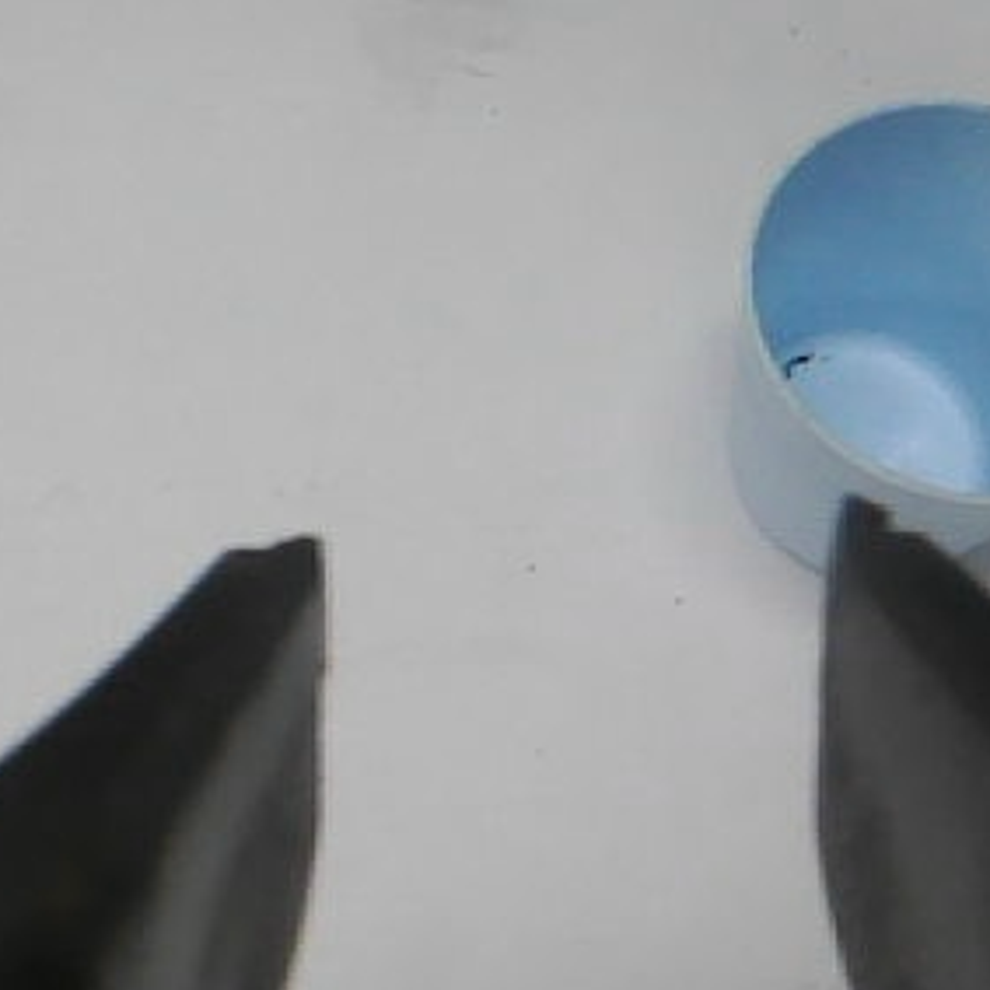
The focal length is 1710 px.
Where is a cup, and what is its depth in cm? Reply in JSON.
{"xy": [963, 320], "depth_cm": 35.9}
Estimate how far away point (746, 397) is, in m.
0.325
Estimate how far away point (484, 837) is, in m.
0.324
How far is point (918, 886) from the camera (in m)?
0.098
